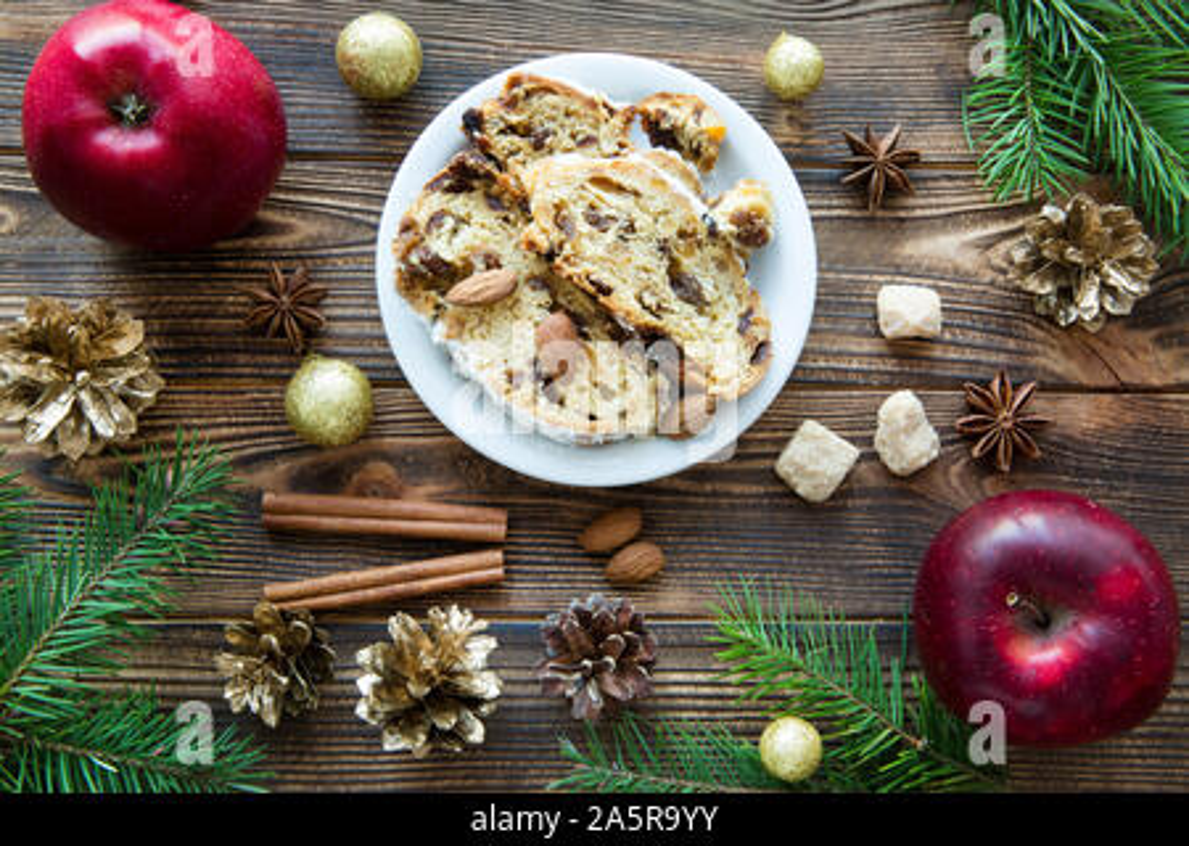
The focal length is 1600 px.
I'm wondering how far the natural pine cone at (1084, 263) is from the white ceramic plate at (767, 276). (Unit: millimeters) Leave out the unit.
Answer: 106
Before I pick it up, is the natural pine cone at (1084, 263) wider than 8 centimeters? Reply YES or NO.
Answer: NO
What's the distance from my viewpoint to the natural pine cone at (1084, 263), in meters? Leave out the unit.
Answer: 0.524
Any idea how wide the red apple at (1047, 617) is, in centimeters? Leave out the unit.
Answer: 8.3
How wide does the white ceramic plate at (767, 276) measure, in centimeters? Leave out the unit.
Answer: 14.1
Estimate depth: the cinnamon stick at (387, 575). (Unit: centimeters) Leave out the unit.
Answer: 52.1
